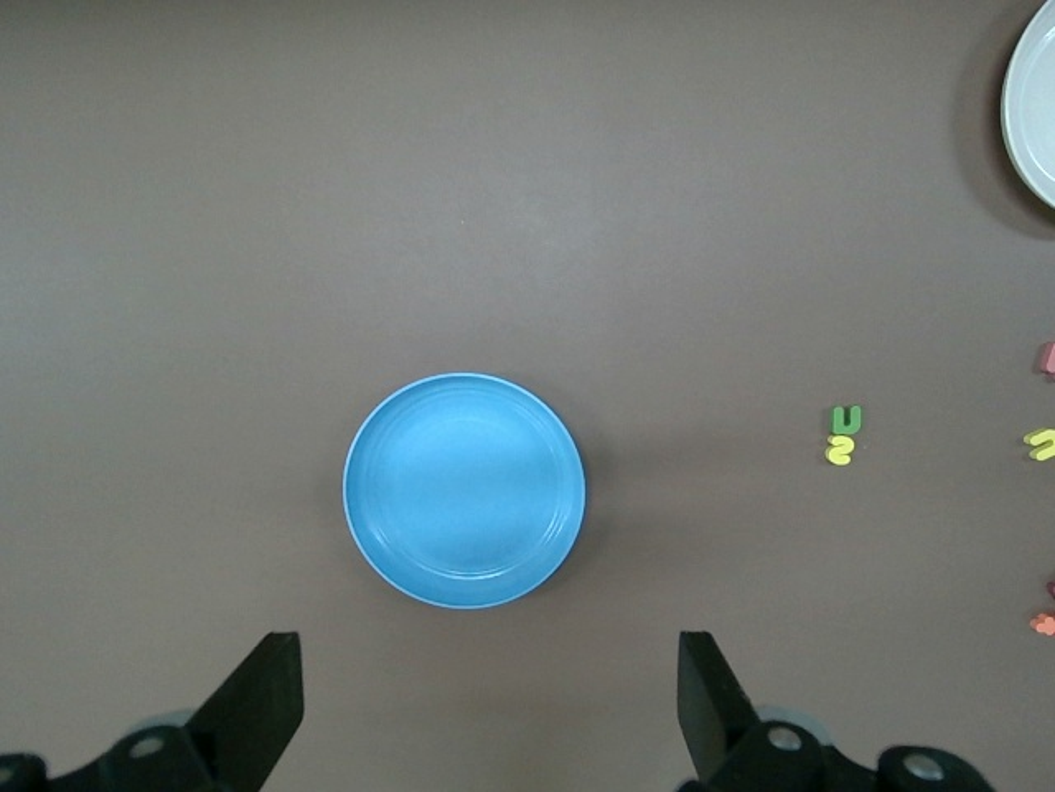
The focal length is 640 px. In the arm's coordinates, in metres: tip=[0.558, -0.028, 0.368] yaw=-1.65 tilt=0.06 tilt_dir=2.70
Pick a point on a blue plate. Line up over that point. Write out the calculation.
Blue plate: at (464, 471)
Spot straight below the gripper: (530, 413)
Error right in the image ≈ -0.057 m
Error up in the image ≈ -0.049 m
Image right, in the arm's axes = (cos(yaw), sin(yaw)) = (cos(-1.65), sin(-1.65)) = (-0.079, -0.997)
Image up, in the arm's axes = (-sin(yaw), cos(yaw)) = (0.997, -0.079)
Move = error right · image right + error up · image up = -0.057 · (-0.079, -0.997) + (-0.049) · (0.997, -0.079) = (-0.044, 0.061) m
Goal = tip + move = (0.558, -0.028) + (-0.044, 0.061) = (0.514, 0.033) m
Length of the move = √((-0.044)² + 0.061²) = 0.075 m
Already lined up (within 0.02 m)? 0.075 ≥ 0.02, so no
